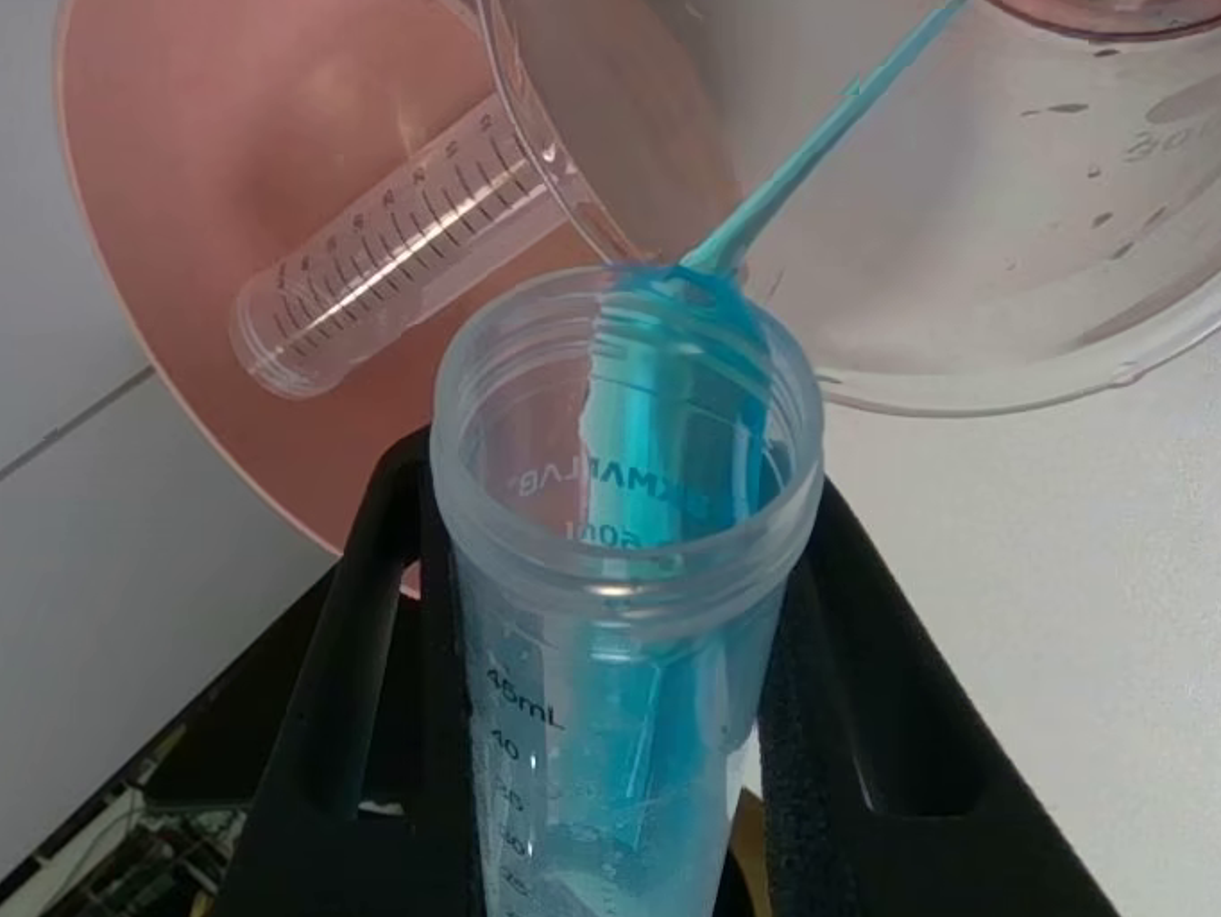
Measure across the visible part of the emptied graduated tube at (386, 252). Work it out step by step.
True size ~ 2.8 cm
Endpoints: (349, 204), (432, 312)
Size in pixels = sqrt((432 - 349)**2 + (312 - 204)**2) = 136 px
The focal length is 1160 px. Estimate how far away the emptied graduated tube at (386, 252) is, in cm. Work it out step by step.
Depth = focal length * true size / size in pixels = 1160 * 2.8 / 136 = 23.9 cm
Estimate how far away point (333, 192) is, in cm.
27.6
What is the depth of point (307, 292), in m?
0.252
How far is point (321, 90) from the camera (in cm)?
25.7
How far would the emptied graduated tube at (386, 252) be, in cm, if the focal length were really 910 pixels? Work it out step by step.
Depth = focal length * true size / size in pixels = 910 * 2.8 / 136 = 18.7 cm
